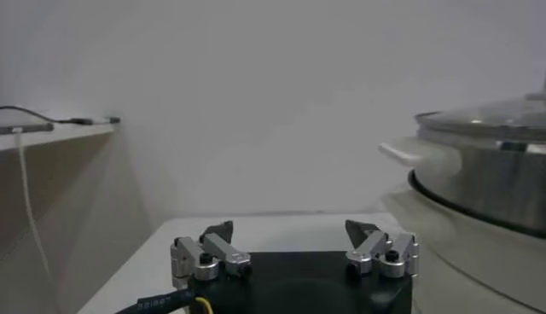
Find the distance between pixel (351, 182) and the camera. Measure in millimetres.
591mm.
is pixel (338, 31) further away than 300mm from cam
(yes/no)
Yes.
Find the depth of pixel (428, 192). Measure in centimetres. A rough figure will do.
26cm.
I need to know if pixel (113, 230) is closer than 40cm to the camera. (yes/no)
No.
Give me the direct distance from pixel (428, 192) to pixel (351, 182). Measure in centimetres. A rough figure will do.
33cm.
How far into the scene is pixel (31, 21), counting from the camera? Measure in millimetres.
552mm.
